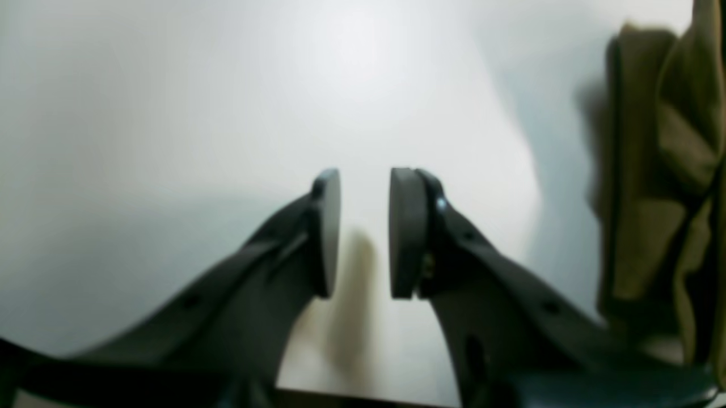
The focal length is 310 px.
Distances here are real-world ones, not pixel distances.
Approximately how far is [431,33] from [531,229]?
108mm

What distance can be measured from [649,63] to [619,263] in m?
0.101

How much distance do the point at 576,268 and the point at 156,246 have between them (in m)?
0.201

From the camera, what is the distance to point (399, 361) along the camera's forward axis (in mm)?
149

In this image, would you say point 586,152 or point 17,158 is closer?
point 17,158

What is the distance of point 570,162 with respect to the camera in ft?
0.524

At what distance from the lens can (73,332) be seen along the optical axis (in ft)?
0.403

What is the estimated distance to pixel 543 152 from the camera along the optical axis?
0.157 meters

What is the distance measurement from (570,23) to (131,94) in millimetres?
209

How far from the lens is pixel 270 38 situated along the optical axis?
13.2 cm

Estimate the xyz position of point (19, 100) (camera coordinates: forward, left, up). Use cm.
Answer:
(11.5, 13.4, 4.1)

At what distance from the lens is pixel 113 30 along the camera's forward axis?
0.120 meters

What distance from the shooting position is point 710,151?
0.135m

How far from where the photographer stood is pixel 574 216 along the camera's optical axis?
0.527 ft

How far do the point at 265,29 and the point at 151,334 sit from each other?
126mm

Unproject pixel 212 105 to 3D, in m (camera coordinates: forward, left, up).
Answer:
(0.129, 0.066, 0.043)

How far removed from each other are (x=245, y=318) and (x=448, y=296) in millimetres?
55

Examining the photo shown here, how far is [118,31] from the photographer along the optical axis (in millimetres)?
121

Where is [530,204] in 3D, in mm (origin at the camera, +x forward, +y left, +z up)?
(156, -81, 1)
